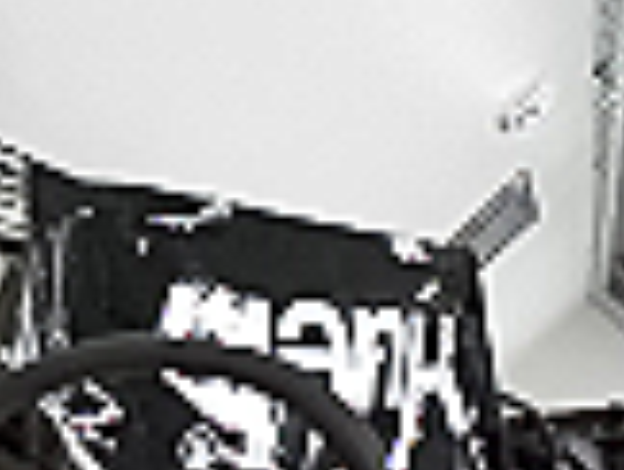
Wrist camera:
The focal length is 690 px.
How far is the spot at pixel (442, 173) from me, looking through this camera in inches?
About 57.8 inches.
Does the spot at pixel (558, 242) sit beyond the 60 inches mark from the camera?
Yes.
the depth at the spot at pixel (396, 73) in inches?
About 42.6 inches.
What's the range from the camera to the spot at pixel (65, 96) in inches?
About 27.9 inches.
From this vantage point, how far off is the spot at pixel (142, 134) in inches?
About 32.4 inches.
